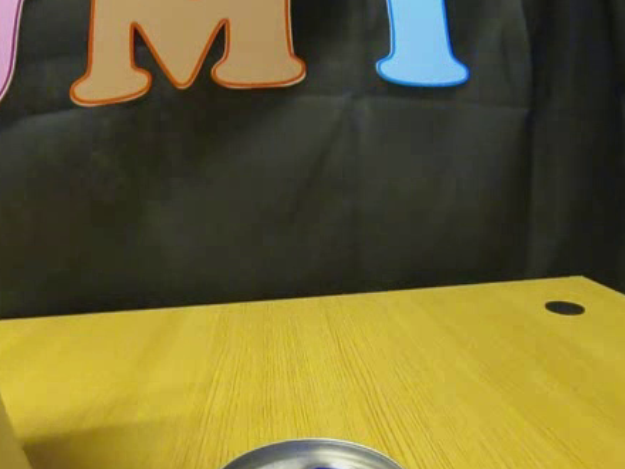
Input: Taking the wooden desktop at (x=575, y=431) as the reference, how far behind it is pixel (x=306, y=357) in depth?
Output: By about 16.9 cm.
Input: please estimate depth for pixel (x=6, y=444)
Output: The depth is 12.4 cm.
Input: Not the pixel distance, the real one: how far is the wooden desktop at (x=575, y=431) from pixel (x=6, y=444)?
Output: Roughly 35.0 cm.
Input: How far off is pixel (x=75, y=465) from whoever took this picture?
Output: It's roughly 24.1 cm from the lens.
Input: What's the distance to pixel (x=208, y=414) from the camera position?
Output: Maybe 31.8 cm.
Input: Quick one: depth of pixel (x=325, y=181)?
Output: The depth is 66.2 cm.
